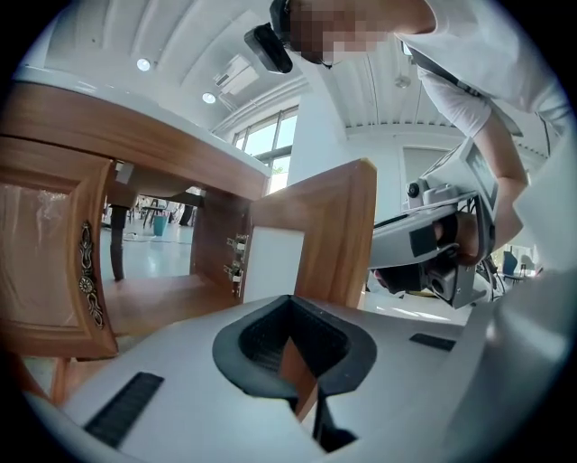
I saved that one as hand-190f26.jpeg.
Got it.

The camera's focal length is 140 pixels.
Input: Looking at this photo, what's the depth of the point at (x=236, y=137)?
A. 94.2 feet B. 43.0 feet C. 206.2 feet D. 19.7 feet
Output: D.
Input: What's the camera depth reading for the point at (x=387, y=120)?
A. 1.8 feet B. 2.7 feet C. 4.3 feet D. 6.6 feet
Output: D.
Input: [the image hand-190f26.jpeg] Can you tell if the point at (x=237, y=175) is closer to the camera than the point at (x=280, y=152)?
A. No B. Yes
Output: B.
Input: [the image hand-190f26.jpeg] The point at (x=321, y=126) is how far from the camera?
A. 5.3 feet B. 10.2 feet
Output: B.
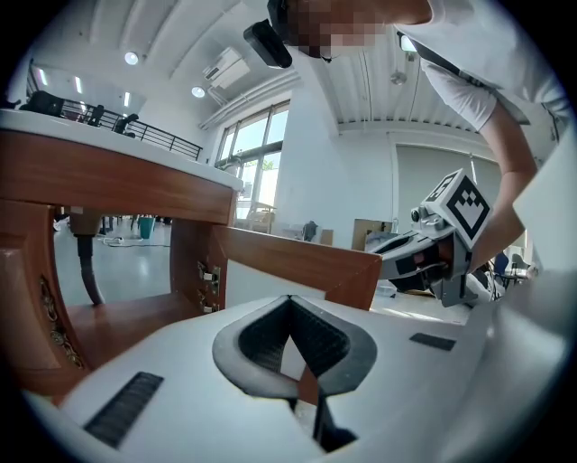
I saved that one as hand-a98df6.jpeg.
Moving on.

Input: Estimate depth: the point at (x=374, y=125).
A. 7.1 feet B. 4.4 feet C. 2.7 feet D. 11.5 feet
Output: A.
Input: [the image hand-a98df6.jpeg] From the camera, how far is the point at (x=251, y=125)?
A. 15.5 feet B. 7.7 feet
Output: A.
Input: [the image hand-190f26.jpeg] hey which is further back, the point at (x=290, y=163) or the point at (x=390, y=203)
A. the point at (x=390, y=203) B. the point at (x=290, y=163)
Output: B.
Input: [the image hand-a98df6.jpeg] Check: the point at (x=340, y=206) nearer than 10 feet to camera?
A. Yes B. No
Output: A.
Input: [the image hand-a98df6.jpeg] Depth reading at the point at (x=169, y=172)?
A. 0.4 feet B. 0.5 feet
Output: B.
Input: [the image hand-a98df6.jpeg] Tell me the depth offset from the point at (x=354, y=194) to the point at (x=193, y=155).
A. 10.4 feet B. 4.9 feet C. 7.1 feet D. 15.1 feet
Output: A.
